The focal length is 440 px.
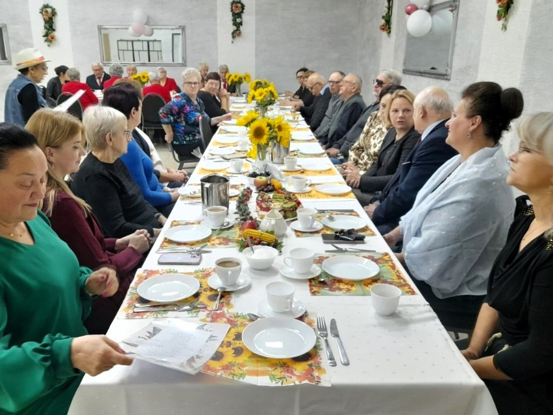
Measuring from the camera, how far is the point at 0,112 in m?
10.2

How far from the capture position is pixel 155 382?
1.07 metres

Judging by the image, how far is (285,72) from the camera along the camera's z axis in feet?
33.0

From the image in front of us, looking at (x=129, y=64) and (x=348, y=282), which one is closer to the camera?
(x=348, y=282)

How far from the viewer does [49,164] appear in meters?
1.70

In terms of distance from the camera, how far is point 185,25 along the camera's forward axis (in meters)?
9.69

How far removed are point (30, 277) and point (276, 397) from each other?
719mm

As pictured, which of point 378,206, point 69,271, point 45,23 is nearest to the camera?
point 69,271

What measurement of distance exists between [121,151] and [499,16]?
11.2ft

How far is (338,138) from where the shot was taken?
5.43m

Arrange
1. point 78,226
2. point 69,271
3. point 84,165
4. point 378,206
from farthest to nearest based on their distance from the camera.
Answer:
point 378,206
point 84,165
point 78,226
point 69,271

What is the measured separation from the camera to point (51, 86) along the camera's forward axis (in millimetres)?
8242

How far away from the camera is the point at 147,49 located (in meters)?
9.82

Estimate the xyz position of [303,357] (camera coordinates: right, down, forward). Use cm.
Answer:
(7, 39, 116)

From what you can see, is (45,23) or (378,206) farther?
(45,23)

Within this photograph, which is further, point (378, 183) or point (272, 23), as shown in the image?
point (272, 23)

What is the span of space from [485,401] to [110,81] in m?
7.77

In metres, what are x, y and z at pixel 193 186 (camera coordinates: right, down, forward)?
(-0.52, -0.13, 2.76)

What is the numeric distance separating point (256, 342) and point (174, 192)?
221 centimetres

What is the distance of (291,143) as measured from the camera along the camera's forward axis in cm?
436

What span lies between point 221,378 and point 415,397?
1.55 ft

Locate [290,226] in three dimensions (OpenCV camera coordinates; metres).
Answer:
(0.06, 0.09, 2.09)

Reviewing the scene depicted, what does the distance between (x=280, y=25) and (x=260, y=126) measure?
7713 millimetres
